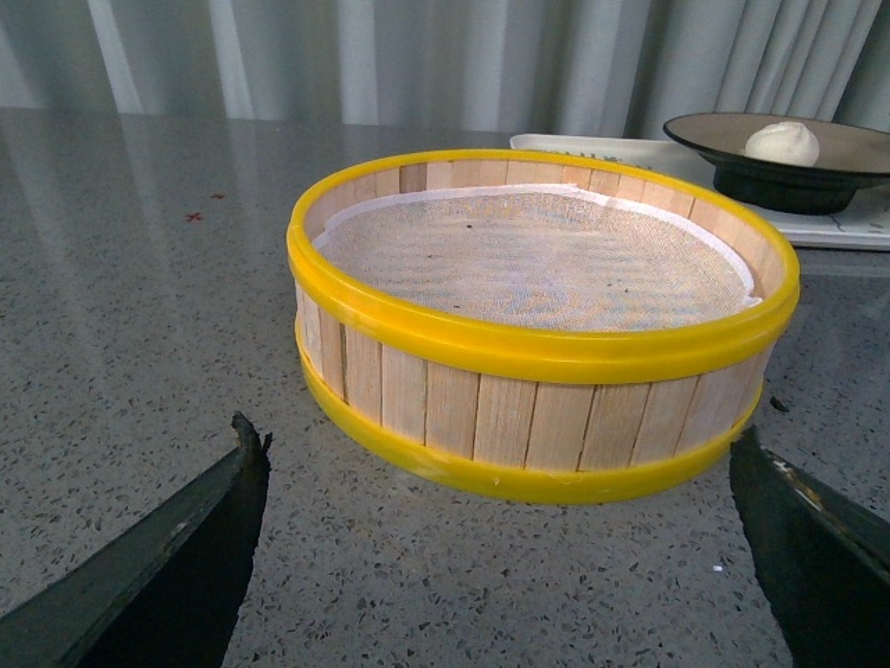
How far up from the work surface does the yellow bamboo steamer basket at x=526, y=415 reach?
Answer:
6.5 cm.
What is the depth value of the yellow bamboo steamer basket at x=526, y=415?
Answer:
17.3 cm.
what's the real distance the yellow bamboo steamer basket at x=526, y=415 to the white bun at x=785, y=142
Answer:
40.4 cm.
